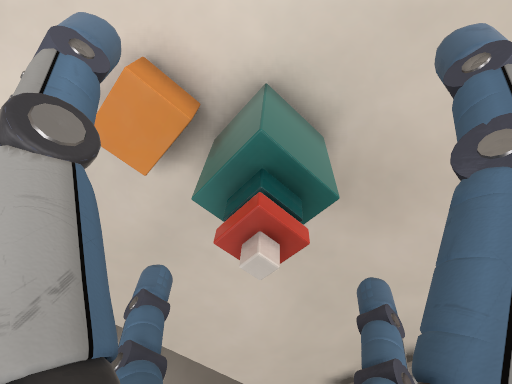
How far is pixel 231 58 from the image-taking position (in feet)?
1.111

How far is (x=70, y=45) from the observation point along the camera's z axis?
0.081m

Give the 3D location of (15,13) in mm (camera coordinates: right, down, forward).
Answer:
(-256, -190, 326)

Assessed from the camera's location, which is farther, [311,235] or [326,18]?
[311,235]

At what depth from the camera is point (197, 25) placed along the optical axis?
1.056 ft

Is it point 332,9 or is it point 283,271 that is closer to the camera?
point 332,9

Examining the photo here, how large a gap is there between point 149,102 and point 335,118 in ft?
0.701

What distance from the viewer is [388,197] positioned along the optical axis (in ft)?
1.422

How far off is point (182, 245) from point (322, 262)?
0.782ft

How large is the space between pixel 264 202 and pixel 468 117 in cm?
16.2

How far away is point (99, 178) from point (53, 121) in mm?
428

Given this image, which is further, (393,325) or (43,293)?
(393,325)

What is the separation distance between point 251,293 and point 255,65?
1.346 ft

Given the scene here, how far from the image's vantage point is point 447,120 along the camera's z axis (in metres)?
0.364

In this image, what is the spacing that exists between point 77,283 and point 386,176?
1.381ft

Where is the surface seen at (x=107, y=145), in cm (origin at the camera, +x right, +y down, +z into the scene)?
(-17.0, -5.3, 35.0)

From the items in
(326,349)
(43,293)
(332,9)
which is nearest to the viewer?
(43,293)

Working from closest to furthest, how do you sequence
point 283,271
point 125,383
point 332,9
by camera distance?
point 125,383
point 332,9
point 283,271

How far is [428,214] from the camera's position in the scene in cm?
44.6

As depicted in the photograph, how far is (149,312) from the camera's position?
0.143 m

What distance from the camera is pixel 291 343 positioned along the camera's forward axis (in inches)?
26.58

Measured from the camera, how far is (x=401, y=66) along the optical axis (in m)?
0.333

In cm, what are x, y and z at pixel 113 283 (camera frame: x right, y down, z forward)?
(-27.4, 17.6, 58.9)
